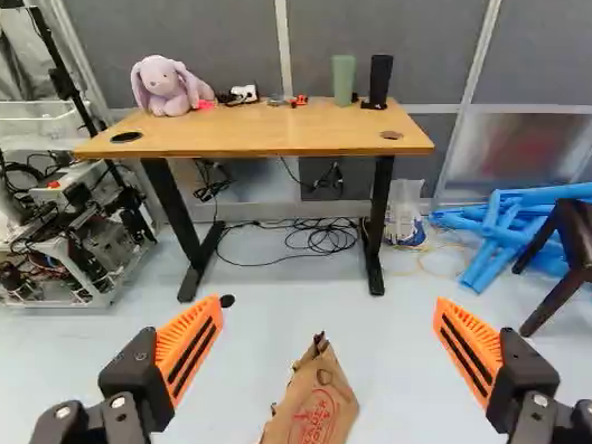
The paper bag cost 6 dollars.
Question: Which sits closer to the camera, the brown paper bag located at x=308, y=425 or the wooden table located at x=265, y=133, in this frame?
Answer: brown paper bag

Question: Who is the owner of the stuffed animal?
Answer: The photo does not show who owns the stuffed animal.

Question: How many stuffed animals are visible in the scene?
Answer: One stuffed animal.

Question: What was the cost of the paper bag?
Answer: The paper bag cost 6 dollars.

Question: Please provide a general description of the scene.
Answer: The scene shows an indoor workspace with a desk standing against grey partition panels, with several items on its surface. Cables lie on the pale floor beneath it, with equipment on a frame to the left and blue tube-like objects to the right. Two orange gripper fingers are visible in the foreground.

